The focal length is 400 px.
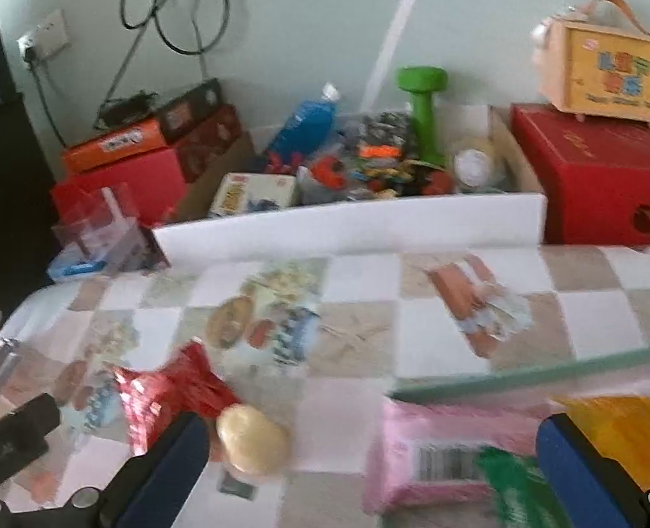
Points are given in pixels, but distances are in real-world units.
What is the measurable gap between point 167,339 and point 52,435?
0.465 feet

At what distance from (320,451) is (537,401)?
0.134 m

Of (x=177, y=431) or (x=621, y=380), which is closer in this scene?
(x=177, y=431)

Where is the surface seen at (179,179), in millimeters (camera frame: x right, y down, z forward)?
(-201, -117, 513)

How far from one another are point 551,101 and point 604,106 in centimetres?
8.3

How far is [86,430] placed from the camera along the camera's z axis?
257mm

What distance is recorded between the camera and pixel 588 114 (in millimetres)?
430

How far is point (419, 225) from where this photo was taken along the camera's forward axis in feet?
1.152

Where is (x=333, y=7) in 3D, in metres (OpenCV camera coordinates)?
(0.002, -0.396, 0.516)

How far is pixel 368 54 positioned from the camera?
552 mm

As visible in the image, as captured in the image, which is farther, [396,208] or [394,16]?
[394,16]

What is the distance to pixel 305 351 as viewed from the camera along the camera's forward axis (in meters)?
0.276

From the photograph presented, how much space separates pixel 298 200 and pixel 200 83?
291mm

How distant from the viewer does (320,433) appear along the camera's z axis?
0.741ft

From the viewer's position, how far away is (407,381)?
0.241 m

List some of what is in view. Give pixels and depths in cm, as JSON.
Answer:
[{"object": "green dumbbell", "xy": [423, 105], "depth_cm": 53.3}, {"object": "white foam board", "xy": [350, 230], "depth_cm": 36.8}, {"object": "pink packet", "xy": [440, 465], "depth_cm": 15.2}, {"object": "green packet", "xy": [532, 514], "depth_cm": 11.2}, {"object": "green-rimmed white tray", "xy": [555, 369], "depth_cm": 19.1}, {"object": "yellow bag", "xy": [645, 442], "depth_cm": 10.9}]

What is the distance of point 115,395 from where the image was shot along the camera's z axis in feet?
0.925

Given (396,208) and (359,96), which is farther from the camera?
(359,96)
